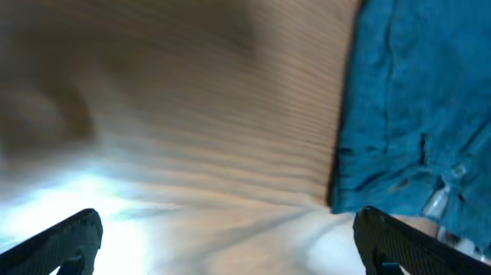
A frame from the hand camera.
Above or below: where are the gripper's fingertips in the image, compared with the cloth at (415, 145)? below
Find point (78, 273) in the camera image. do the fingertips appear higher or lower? higher
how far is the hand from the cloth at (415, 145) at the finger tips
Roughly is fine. 0.26 metres
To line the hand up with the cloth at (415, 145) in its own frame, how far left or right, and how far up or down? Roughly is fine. right by 0.19 metres, then down by 0.06 metres
